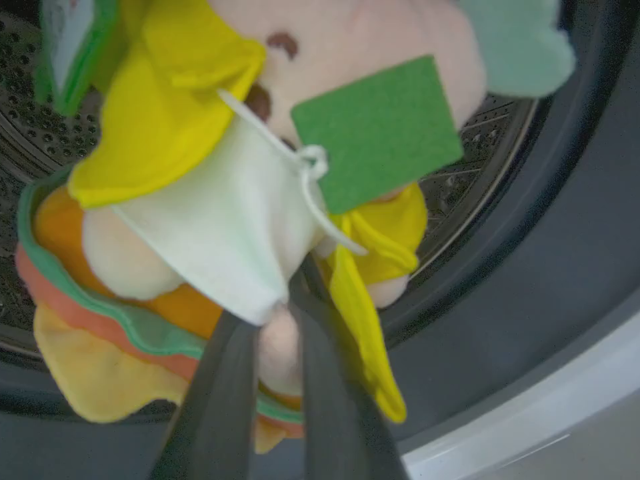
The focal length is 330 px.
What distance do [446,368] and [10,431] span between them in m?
0.22

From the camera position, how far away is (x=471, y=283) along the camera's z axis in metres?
0.21

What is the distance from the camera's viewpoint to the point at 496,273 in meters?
0.19

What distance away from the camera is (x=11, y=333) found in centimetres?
15.9

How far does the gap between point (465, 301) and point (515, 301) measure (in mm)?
28

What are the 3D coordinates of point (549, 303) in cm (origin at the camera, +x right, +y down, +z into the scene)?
(11.0, 3.1, 16.8)

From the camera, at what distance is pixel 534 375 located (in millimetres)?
172

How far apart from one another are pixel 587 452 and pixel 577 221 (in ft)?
0.56

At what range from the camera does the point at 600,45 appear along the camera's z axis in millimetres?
124

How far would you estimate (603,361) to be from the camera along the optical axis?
8.41 inches

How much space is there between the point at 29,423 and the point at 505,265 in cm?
25.8

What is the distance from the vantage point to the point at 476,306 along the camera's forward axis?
0.654ft

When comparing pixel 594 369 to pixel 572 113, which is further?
pixel 594 369

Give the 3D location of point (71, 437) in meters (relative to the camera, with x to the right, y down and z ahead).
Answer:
(-0.126, 0.101, 0.152)

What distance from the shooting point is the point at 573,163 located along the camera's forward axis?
150 millimetres

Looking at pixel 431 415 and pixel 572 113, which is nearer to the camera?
pixel 572 113

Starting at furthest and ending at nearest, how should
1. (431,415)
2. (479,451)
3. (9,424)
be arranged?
(479,451), (431,415), (9,424)
